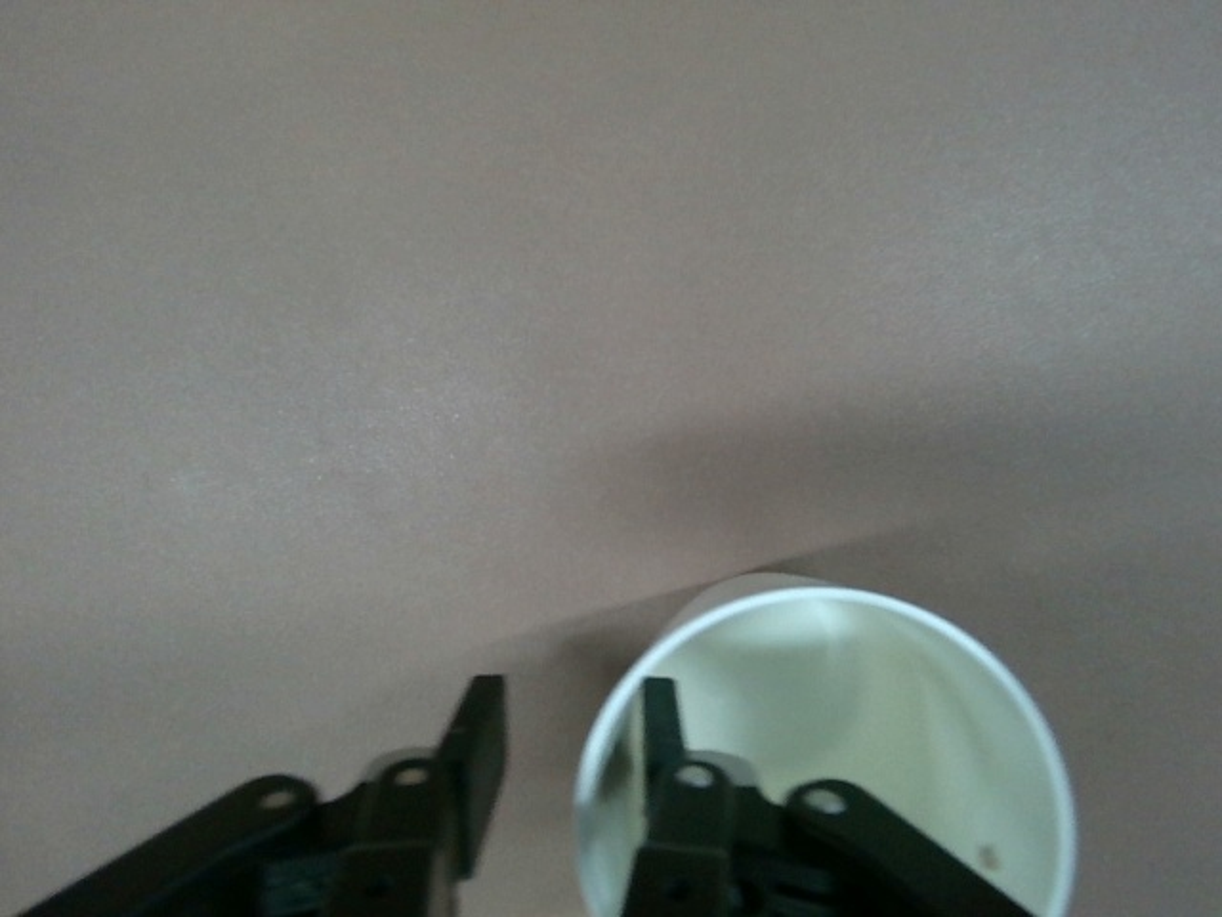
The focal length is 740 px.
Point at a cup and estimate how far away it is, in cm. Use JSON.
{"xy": [812, 679], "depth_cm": 19.1}
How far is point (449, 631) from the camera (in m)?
0.20
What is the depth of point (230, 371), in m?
0.20
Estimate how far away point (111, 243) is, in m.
0.20
